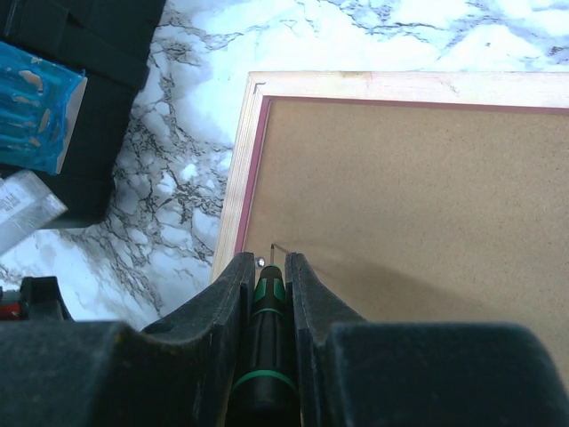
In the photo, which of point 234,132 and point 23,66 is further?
point 234,132

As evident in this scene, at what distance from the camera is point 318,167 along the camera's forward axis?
211mm

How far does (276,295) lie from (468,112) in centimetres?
13.6

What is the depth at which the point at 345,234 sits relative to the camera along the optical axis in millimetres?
198

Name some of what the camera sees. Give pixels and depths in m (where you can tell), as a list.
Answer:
- screwdriver (264, 307): 0.110 m
- edge clip (260, 262)

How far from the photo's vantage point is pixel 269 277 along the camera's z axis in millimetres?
133

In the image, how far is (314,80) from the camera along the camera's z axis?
0.687 ft

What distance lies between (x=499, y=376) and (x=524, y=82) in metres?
0.170

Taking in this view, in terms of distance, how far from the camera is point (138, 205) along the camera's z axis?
0.935ft

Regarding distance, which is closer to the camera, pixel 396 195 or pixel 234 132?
pixel 396 195

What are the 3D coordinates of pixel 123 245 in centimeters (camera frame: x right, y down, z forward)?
(-13.7, 2.6, 29.1)

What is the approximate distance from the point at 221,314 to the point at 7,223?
0.386 ft

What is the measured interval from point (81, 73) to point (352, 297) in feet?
0.696

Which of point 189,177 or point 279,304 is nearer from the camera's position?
point 279,304

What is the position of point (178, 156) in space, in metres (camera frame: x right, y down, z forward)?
(-0.083, -0.045, 0.267)

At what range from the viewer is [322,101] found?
210 mm

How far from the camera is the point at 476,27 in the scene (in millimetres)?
177

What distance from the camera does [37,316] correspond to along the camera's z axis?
5.98 inches
